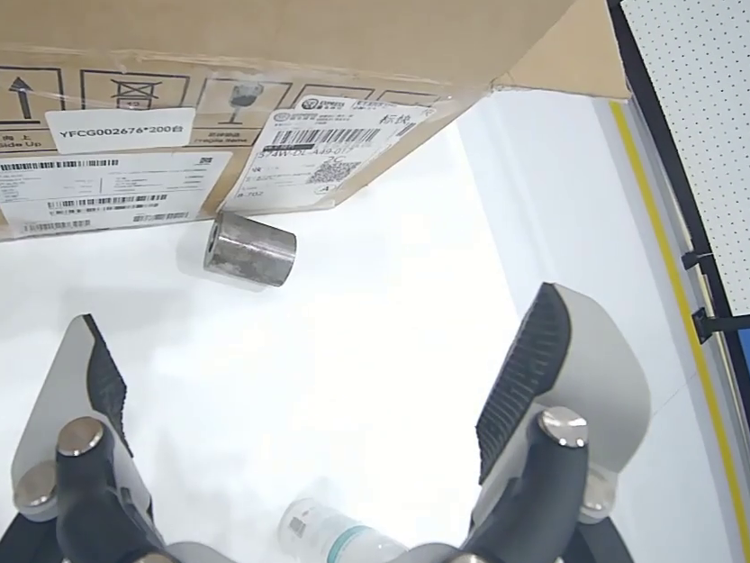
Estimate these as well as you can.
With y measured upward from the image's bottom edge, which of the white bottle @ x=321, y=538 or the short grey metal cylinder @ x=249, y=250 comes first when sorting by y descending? the short grey metal cylinder
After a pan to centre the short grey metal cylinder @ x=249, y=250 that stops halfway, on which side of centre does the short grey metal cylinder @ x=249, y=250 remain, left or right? left
